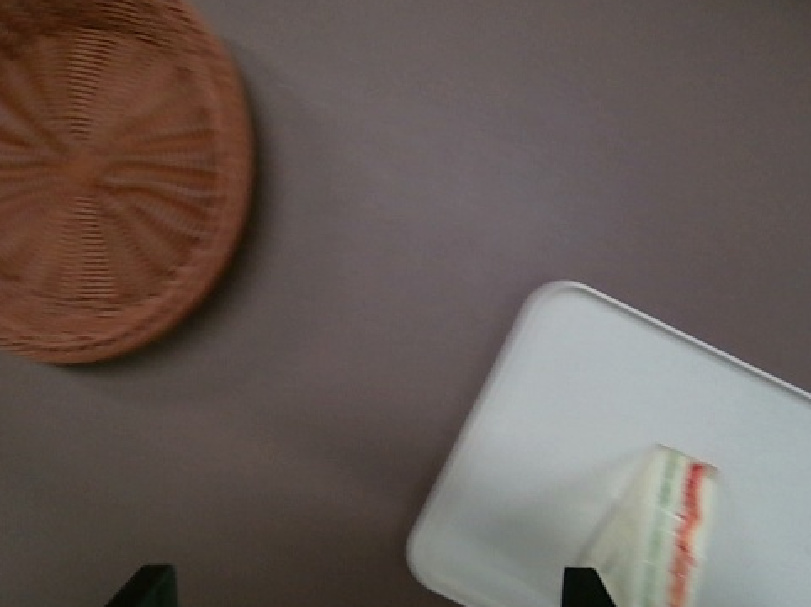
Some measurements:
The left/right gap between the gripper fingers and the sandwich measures 0.18 meters right.
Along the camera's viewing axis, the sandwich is 0.46 meters out.
